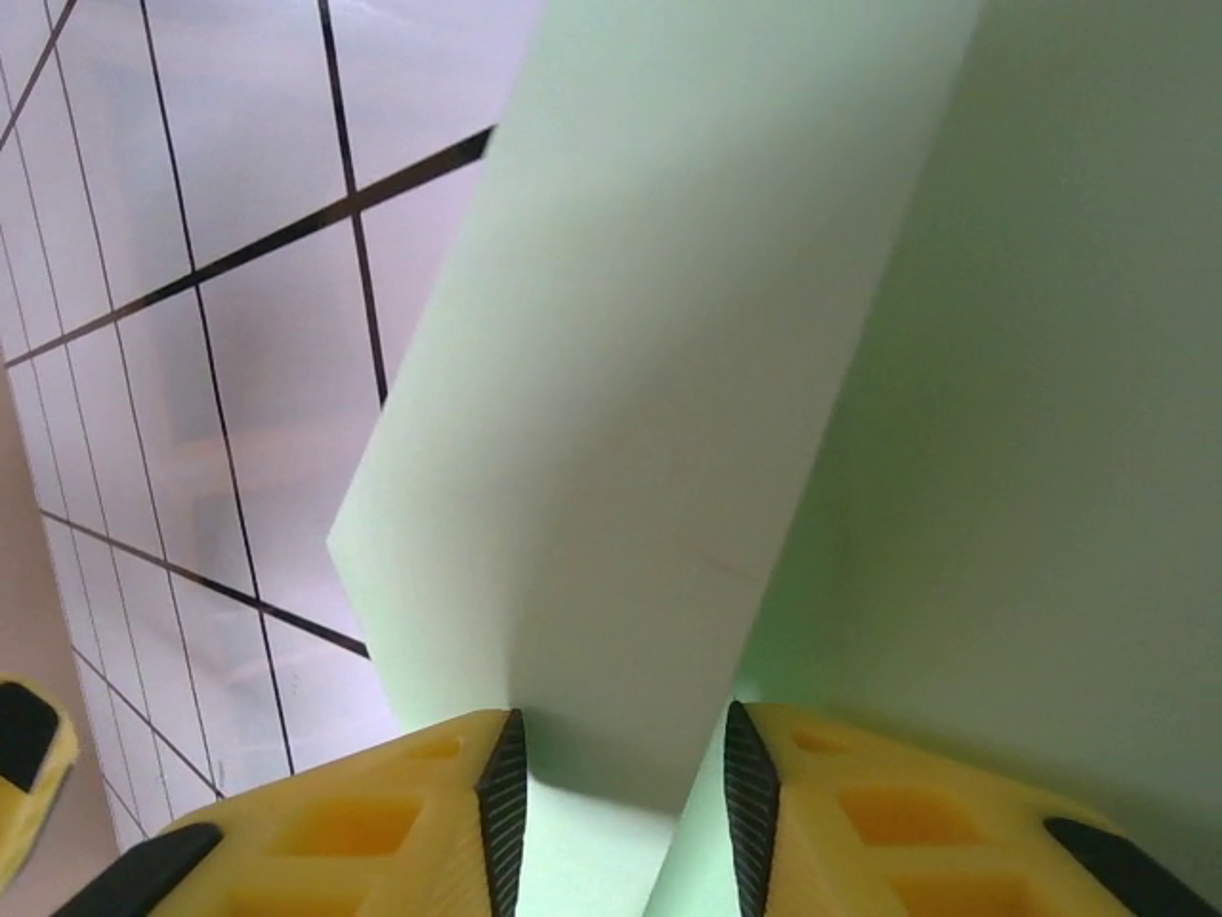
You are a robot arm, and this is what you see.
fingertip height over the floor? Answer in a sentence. To bring its tips level with the floor, the hand must descend 1.8 cm.
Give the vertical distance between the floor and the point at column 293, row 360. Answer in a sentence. The point at column 293, row 360 is 0.0 cm above the floor.
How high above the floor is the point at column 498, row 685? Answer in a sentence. Relative to the floor, the height of the point at column 498, row 685 is 1.7 cm.
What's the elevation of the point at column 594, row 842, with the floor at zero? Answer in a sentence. Measured up from the floor, the point at column 594, row 842 is at 1.7 cm.
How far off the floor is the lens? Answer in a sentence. The camera is 7.7 cm above the floor.
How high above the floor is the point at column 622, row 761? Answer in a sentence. Measured up from the floor, the point at column 622, row 761 is at 1.5 cm.
